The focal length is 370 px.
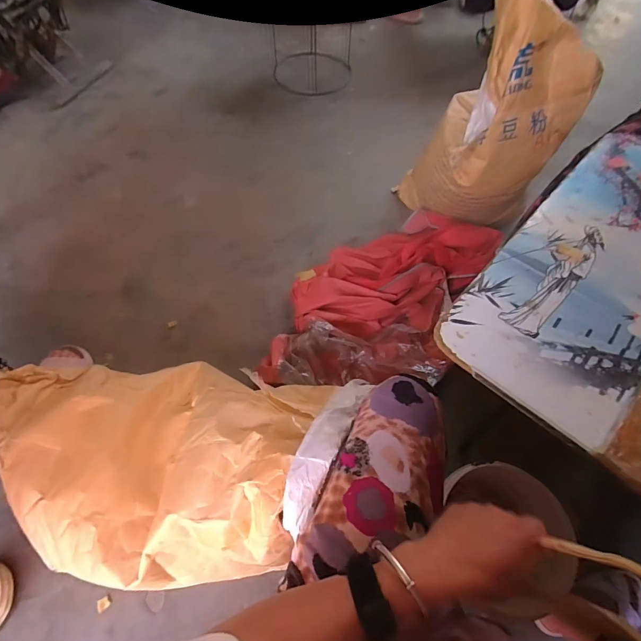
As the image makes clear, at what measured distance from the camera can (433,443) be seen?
42.7cm

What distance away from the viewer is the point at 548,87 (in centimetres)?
84.8

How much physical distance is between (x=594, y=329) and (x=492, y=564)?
30.9 cm

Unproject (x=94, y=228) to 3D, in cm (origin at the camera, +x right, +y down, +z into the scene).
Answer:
(-67.3, -26.8, 112.8)

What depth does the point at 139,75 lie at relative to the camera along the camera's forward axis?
155.3cm

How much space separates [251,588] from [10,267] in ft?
3.47

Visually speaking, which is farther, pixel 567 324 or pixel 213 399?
pixel 213 399

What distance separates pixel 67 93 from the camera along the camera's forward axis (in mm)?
1506

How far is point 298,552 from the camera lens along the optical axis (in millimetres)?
397

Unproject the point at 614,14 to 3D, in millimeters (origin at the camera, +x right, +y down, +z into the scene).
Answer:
(1459, -1511, 1951)

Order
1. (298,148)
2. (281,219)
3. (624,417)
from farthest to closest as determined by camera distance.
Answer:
(298,148), (281,219), (624,417)

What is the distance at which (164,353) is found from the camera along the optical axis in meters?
0.95

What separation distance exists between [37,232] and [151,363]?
62.3cm

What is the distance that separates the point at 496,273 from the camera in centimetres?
48.4

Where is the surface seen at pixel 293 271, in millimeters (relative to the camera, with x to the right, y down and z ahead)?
(-76, -135, 1058)

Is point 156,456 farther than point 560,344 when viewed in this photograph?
Yes

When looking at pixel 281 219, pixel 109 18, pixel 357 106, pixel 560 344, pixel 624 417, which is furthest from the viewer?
pixel 109 18

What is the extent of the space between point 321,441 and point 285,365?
0.36m

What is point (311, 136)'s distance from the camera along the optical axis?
4.673 feet

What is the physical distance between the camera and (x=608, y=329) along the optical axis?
0.44 metres

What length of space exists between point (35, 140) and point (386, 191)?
1.28 meters

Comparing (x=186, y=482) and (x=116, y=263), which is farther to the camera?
(x=116, y=263)

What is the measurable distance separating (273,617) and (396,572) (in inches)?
3.83
